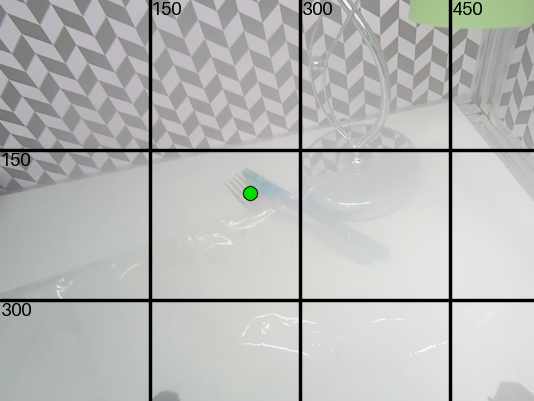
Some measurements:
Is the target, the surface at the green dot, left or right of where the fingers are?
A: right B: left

B

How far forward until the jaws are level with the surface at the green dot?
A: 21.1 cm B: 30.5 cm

B

